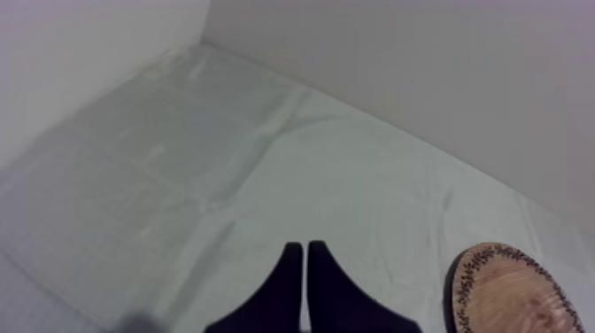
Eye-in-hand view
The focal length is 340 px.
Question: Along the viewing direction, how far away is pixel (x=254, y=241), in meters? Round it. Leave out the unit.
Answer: 0.35

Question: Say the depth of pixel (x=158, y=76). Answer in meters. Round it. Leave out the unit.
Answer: 0.54

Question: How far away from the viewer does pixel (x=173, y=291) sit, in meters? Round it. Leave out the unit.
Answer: 0.28

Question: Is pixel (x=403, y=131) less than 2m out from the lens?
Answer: yes

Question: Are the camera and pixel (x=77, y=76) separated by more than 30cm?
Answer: yes

